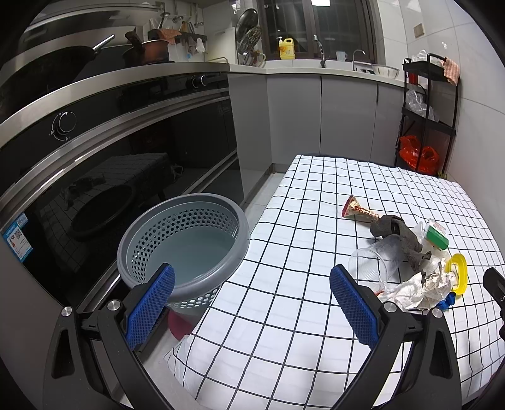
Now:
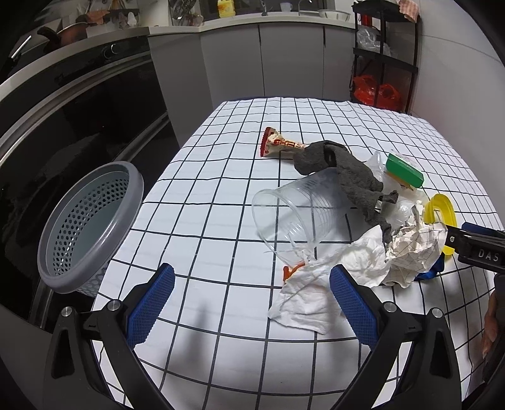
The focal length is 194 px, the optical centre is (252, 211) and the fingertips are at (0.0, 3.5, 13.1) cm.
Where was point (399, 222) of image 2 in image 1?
[430, 271]
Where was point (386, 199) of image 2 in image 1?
[424, 257]
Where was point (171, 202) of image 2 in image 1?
[278, 243]
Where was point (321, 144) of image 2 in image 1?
[390, 218]
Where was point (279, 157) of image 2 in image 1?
[354, 219]
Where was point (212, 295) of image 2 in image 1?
[319, 312]
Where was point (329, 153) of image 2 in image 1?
[394, 224]
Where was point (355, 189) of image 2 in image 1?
[409, 251]
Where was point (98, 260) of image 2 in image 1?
[216, 281]
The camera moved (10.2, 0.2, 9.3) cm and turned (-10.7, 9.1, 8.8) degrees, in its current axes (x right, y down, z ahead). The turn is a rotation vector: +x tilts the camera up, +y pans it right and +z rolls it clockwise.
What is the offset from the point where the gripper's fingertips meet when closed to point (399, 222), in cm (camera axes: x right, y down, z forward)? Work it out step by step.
Same point in image 1: (430, 271)
Lens distortion: too large to triangulate
Depth by eye ≈ 14.5 cm
Right of the camera ≈ 13.8 cm
Down from the camera ≈ 1.0 cm
Offset = (right, down, depth) - fingertips = (13.8, 1.0, 14.5) - (0.0, 3.5, 13.1) = (13.8, -2.5, 1.4) cm
Between the fingers? no
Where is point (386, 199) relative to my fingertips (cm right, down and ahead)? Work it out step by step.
Same point in image 1: (424, 257)
Lens distortion: too large to triangulate
Depth by eye ≈ 15.6 cm
Right of the camera ≈ 12.9 cm
Down from the camera ≈ -1.2 cm
Offset = (right, down, depth) - fingertips = (12.9, -1.2, 15.6) - (0.0, 3.5, 13.1) = (12.9, -4.7, 2.5) cm
Between the fingers? no
